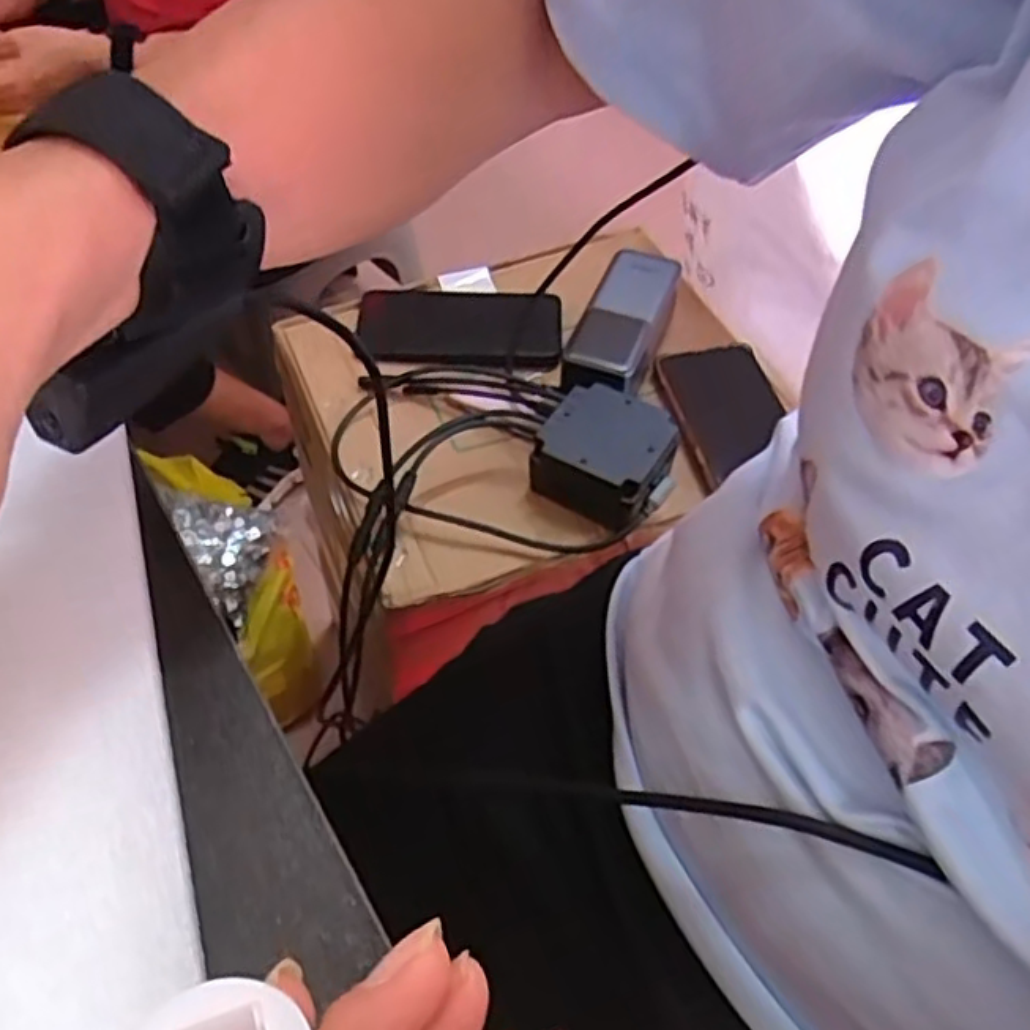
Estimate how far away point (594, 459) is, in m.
0.57
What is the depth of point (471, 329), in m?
0.69
